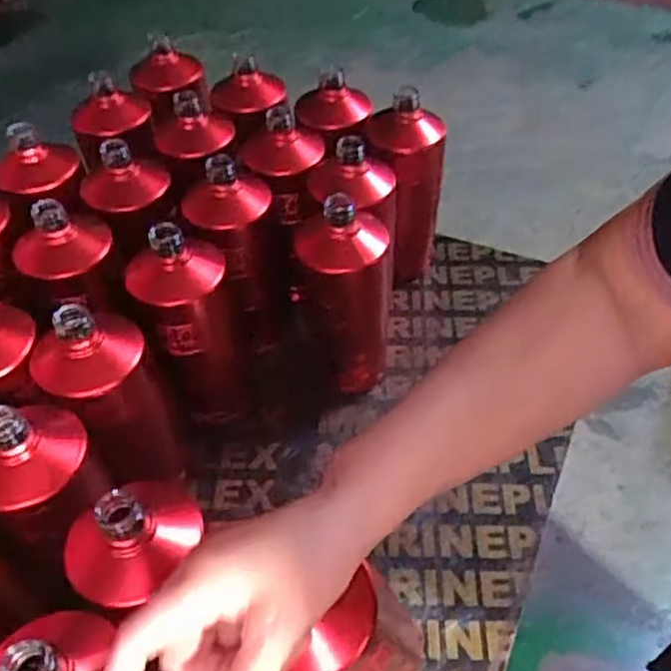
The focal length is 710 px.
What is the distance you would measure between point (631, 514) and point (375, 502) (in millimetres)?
1292

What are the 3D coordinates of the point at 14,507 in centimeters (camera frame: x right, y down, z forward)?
(-20.1, 10.8, 44.7)

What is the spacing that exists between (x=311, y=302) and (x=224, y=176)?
8.66 inches

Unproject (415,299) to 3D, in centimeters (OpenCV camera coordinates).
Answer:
(9.2, -4.1, 80.6)

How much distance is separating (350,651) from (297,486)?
0.912ft

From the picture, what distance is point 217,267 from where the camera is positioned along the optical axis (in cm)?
58.9

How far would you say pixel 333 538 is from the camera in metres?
0.336

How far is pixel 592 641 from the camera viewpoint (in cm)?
129.1

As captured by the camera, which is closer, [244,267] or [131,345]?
[131,345]

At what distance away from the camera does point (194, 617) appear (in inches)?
12.75

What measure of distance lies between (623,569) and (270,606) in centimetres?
127.5

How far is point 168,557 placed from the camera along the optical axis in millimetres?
415

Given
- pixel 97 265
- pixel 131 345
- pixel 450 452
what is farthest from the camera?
pixel 97 265

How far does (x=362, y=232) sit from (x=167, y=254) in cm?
16.1

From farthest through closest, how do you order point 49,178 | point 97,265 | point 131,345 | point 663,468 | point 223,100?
point 663,468 → point 223,100 → point 49,178 → point 97,265 → point 131,345

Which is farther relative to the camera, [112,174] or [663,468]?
[663,468]

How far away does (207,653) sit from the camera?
0.339 meters

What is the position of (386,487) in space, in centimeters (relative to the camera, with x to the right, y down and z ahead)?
(2.6, 7.6, 35.0)

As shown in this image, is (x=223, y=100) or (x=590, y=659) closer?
(x=223, y=100)

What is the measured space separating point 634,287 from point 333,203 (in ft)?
0.916

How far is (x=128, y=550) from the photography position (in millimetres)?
403

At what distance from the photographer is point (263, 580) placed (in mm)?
321

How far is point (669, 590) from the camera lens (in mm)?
1343
